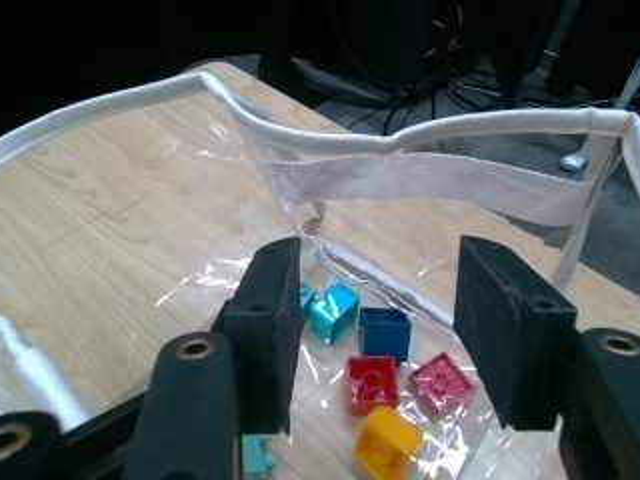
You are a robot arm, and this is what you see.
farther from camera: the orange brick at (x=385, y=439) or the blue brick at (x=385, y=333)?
the blue brick

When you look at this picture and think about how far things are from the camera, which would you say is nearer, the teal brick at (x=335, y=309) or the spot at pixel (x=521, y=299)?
the spot at pixel (x=521, y=299)

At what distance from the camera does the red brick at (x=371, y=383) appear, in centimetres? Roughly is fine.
28 cm

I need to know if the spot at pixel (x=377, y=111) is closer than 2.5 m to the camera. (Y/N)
Y

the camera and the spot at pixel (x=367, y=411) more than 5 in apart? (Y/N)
Y

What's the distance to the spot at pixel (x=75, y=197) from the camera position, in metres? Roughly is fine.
0.40 m

